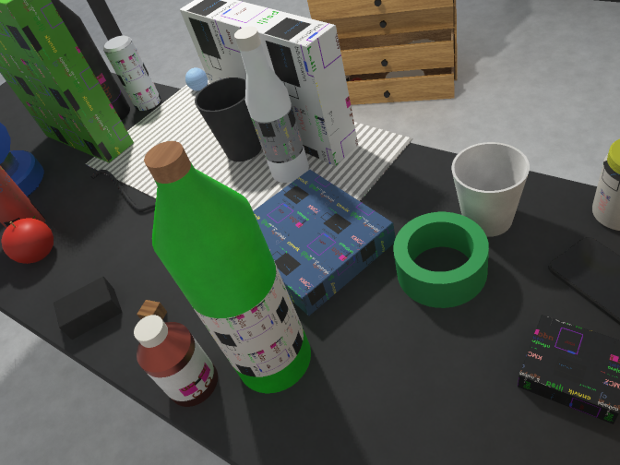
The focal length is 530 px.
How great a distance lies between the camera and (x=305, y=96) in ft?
2.460

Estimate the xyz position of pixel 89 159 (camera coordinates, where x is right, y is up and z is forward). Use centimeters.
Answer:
(-39.9, 13.3, 98.2)

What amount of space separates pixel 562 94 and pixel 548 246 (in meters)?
1.697

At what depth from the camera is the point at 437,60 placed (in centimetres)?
212.5

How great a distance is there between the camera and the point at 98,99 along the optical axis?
0.899m

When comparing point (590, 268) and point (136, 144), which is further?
point (136, 144)

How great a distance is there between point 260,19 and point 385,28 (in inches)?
60.96

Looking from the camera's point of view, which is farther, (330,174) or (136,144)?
(136,144)

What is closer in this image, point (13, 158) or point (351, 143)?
point (351, 143)

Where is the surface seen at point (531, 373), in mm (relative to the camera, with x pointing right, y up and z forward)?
(218, -138, 517)

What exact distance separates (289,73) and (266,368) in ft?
1.333

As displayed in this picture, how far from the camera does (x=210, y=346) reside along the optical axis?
2.146 ft

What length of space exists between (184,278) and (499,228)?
15.88 inches

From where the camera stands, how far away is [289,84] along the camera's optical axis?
2.489 feet

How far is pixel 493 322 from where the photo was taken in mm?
592

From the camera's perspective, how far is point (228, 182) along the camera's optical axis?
0.851 metres

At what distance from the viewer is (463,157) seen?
65.5cm
